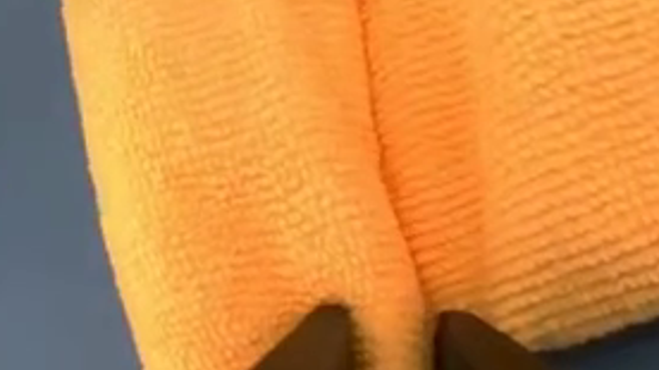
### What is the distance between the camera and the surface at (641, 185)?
About 9.5 cm

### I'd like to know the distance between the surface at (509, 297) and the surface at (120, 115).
About 6.6 cm

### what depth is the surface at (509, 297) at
About 10.2 cm

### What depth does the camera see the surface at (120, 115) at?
About 12.3 cm

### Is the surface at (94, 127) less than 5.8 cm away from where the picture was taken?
No

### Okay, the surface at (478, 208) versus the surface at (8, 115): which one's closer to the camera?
The surface at (478, 208)

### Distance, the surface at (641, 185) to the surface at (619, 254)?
About 0.9 cm

